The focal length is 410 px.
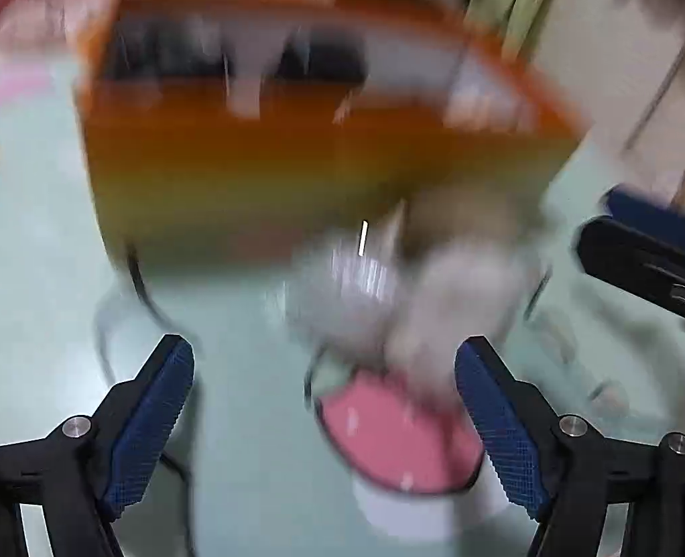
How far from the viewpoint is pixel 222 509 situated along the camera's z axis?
0.11 metres

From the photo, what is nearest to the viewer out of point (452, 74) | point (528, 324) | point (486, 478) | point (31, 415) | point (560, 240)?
point (31, 415)

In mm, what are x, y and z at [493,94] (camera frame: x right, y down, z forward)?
(106, -124, 251)

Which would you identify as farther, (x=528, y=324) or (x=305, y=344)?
(x=528, y=324)

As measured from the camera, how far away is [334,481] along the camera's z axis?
0.401 feet

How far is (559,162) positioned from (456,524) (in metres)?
0.18

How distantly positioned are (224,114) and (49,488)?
102 mm

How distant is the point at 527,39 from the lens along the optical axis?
3.415 ft

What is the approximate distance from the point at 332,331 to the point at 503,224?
0.252 ft

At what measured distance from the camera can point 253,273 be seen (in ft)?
0.52

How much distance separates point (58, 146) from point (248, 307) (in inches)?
5.10

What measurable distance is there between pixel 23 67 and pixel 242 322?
0.23 m

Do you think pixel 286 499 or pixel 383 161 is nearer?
pixel 286 499

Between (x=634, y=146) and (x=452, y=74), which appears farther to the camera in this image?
(x=634, y=146)

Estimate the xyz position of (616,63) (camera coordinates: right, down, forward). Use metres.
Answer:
(0.742, -0.542, 0.808)

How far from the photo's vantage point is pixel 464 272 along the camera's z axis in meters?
0.13

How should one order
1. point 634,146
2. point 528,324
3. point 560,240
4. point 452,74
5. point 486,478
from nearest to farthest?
point 486,478 → point 528,324 → point 560,240 → point 452,74 → point 634,146

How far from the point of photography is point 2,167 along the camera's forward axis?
0.475ft

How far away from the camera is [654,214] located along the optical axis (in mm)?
102

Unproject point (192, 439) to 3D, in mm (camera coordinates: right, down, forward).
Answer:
(-46, 51, 117)

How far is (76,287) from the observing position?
13.0cm

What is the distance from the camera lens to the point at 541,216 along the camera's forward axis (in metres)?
0.24

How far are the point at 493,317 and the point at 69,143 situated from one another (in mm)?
205
